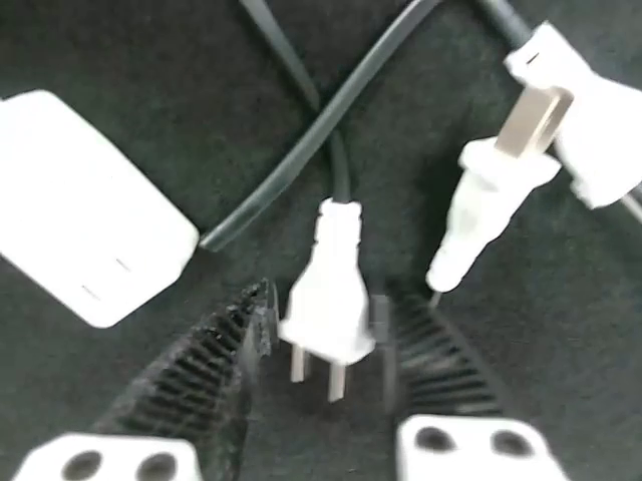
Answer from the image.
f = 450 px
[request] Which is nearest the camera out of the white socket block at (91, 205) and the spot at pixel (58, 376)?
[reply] white socket block at (91, 205)
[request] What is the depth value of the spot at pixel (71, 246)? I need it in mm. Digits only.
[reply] 99
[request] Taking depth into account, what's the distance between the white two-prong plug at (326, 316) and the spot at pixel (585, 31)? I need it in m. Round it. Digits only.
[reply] 0.09
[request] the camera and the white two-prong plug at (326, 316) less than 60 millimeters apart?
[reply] Nope
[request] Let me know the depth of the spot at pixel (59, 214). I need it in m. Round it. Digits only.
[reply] 0.10
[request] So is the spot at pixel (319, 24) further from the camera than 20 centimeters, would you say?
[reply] Nope
